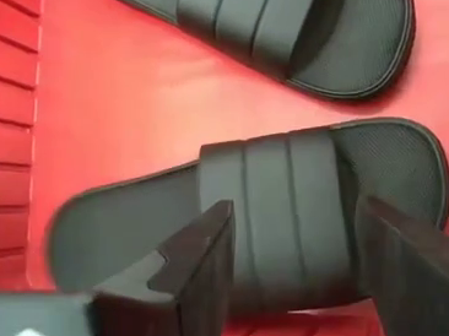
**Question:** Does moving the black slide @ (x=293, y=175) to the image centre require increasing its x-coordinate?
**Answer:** no

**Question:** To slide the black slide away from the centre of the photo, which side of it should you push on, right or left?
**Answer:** left

